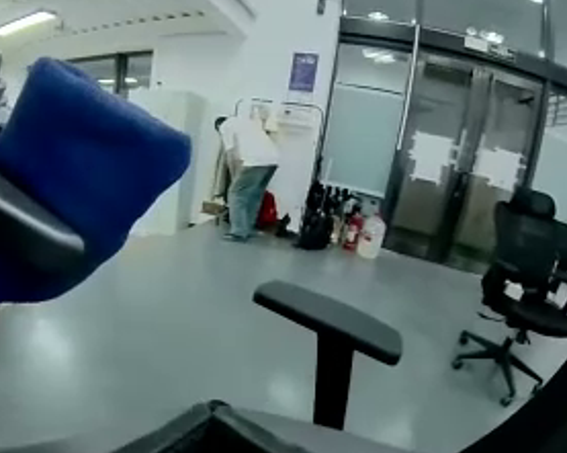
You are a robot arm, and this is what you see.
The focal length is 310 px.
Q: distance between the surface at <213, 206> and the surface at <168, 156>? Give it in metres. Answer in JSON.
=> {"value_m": 3.91}
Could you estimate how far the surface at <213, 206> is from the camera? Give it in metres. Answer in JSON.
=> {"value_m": 3.95}
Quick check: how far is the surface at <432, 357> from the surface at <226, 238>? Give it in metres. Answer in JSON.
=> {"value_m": 2.26}
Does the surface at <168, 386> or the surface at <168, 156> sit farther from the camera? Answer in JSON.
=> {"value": "surface at <168, 386>"}
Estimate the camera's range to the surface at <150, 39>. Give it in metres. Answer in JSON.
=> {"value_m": 3.70}
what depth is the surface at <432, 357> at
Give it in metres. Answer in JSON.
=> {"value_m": 1.83}
